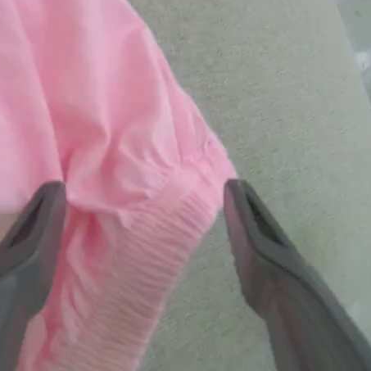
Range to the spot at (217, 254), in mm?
240 millimetres
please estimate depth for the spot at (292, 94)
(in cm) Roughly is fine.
34 centimetres
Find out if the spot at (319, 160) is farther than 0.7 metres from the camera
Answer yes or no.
no
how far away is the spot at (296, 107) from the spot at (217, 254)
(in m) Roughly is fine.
0.16 metres
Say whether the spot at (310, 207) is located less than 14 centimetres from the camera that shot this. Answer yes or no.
no
